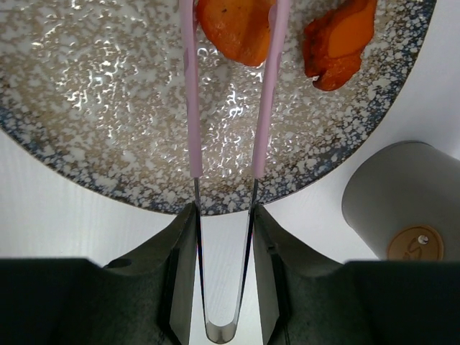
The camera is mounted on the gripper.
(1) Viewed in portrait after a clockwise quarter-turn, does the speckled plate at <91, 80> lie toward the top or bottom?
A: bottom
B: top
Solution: B
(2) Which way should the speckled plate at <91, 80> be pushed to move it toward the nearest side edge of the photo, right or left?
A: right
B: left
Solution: B
